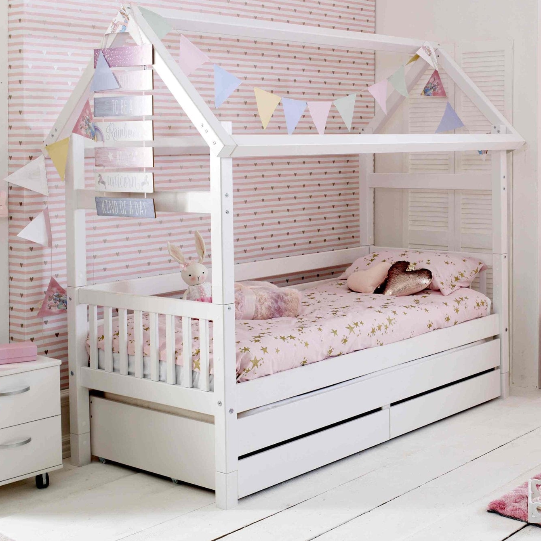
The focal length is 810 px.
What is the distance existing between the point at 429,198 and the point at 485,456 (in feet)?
5.41

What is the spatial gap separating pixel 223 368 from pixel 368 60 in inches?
98.0

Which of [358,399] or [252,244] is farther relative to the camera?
[252,244]

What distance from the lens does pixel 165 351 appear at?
2754 millimetres

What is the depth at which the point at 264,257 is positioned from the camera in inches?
156

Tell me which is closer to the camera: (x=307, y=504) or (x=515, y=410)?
(x=307, y=504)

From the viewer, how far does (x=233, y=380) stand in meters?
2.57

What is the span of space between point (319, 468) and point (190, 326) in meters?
0.75

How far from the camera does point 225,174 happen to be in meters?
2.50

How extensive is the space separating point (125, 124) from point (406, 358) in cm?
145

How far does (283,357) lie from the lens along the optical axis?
2.75 metres

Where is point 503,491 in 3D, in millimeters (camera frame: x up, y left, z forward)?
(-725, -761, 2650)

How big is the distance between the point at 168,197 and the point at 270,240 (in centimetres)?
140

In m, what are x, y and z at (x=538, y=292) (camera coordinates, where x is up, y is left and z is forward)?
(-0.11, -1.29, 3.91)

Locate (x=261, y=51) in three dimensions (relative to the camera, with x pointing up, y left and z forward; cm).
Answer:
(104, 4, 386)

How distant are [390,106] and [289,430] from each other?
2069 millimetres

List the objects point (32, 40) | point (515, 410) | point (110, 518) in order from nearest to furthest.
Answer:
point (110, 518) < point (32, 40) < point (515, 410)

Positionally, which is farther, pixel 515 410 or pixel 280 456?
pixel 515 410

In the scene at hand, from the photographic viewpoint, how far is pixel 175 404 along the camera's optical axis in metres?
2.70

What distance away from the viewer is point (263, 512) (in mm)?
2533

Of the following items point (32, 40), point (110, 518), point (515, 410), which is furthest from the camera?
point (515, 410)

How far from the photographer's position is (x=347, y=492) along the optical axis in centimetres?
268

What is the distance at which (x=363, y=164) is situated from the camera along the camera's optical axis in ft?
14.3
